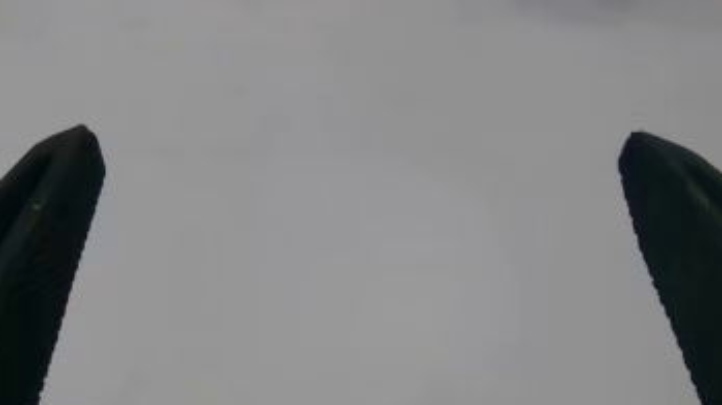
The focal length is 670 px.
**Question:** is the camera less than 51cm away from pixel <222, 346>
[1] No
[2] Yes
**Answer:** 2

